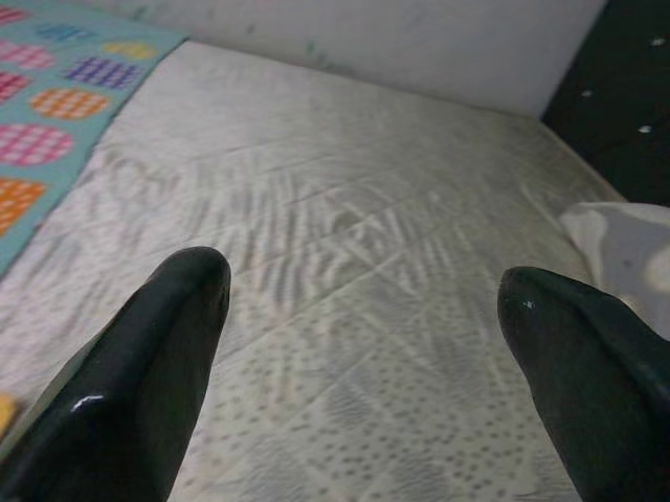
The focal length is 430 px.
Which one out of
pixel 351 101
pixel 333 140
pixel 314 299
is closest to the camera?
pixel 314 299

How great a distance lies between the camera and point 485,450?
1.475ft

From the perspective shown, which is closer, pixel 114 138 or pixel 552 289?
pixel 552 289

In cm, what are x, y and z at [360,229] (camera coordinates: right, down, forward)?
(3.8, -3.8, 70.3)

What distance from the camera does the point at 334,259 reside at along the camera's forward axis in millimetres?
627

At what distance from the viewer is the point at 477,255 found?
2.407 ft

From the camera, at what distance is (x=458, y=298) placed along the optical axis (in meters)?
0.631

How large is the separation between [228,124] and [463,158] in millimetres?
563

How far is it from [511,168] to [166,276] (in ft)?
3.683

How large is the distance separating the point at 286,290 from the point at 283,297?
0.046 ft

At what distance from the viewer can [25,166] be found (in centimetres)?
62.0

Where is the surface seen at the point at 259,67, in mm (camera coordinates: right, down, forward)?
(-216, -512, 1166)

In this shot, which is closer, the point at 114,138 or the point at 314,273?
the point at 314,273

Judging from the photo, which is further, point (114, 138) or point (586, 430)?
point (114, 138)

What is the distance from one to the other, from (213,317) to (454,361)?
0.490 metres

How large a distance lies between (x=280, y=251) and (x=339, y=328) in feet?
0.505

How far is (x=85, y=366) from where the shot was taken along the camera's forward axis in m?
0.060

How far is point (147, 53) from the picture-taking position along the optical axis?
40.52 inches

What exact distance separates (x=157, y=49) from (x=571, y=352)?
4.025ft

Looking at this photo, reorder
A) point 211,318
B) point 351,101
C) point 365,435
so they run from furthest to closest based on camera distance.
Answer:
point 351,101 > point 365,435 > point 211,318

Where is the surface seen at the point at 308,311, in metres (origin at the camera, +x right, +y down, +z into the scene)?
(-0.037, 0.074, 0.537)

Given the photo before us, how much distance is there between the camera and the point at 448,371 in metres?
0.518

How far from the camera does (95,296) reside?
0.480 m
